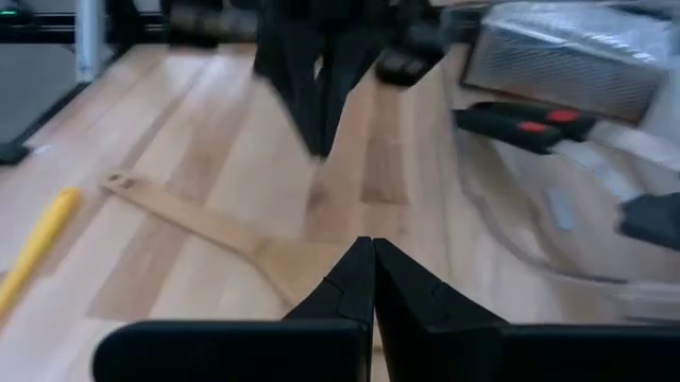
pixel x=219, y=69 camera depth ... 46 centimetres.
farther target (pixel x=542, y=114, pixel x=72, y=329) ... Pixel x=542, y=114.
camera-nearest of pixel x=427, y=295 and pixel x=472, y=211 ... Pixel x=427, y=295.
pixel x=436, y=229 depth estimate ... 26 centimetres.
